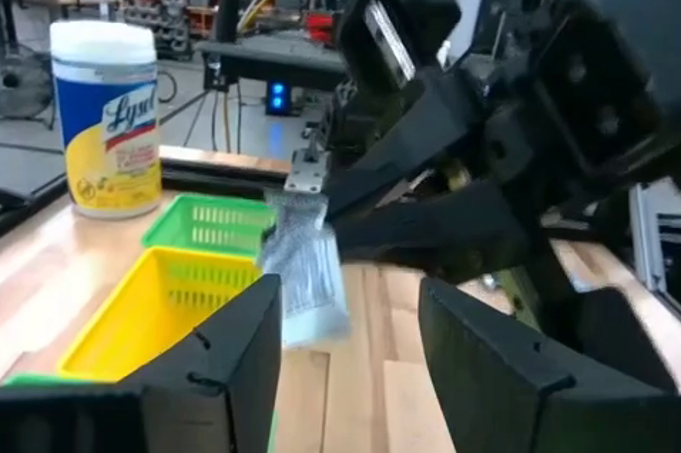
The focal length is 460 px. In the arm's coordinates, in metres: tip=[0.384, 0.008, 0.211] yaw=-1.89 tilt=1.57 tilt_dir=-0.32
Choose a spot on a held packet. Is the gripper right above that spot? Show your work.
Held packet: pixel (307, 265)
Where the gripper would land: (349, 332)
Offset right in the image: about -0.012 m
Offset up in the image: about 0.019 m
Image right, in the arm's axes = (cos(yaw), sin(yaw)) = (cos(-1.89), sin(-1.89)) = (-0.314, -0.949)
Image up, in the arm's axes = (-sin(yaw), cos(yaw)) = (0.949, -0.314)
Move = offset right * image right + offset up * image up = -0.012 * (-0.314, -0.949) + 0.019 * (0.949, -0.314) = (0.022, 0.005) m
Target = tip + move = (0.384, 0.008) + (0.022, 0.005) = (0.406, 0.013) m
Length of the move = sqrt(0.022^2 + 0.005^2) = 0.023 m
Lined up (within 0.02 m)? 0.023 >= 0.02, so no
